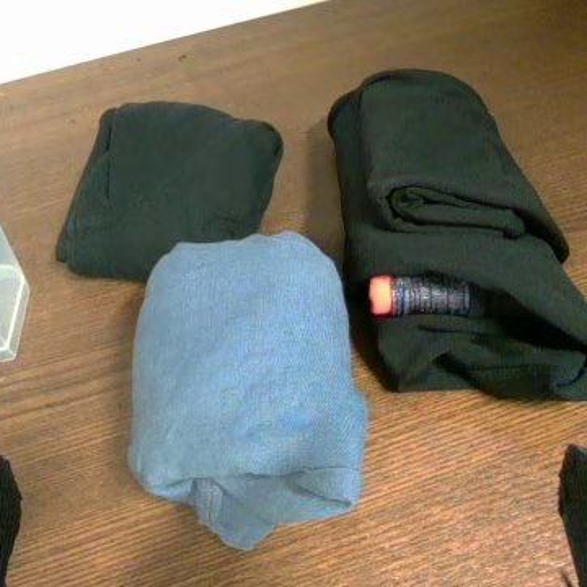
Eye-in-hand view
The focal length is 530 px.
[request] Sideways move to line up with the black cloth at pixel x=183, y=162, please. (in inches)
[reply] Left: 1.9in
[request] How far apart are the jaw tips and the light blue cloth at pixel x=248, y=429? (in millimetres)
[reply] 90mm
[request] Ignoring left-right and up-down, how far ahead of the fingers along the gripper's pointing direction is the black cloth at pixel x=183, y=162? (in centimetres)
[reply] 23.3cm
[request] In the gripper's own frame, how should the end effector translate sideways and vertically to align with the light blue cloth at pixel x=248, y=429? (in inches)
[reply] Left: 0.3in; down: 1.9in
